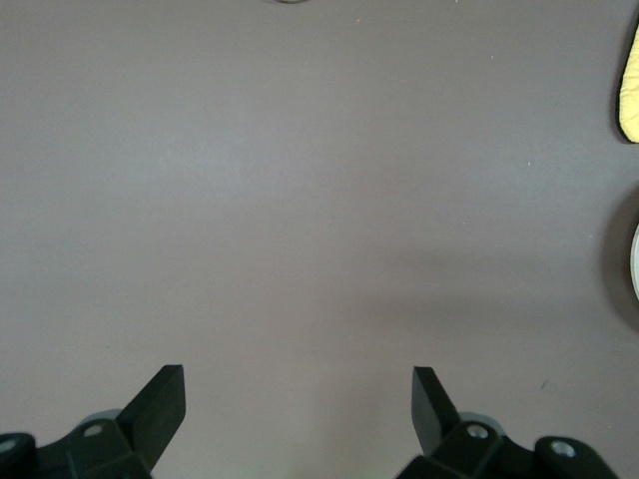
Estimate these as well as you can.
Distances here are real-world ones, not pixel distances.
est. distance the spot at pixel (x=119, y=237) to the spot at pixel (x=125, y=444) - 635 mm
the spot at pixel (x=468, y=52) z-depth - 610 mm
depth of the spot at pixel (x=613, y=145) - 620 mm
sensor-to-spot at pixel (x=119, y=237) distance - 659 mm
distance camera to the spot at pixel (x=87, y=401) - 693 mm
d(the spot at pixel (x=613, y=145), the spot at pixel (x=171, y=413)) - 745 mm
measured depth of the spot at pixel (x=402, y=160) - 630 mm
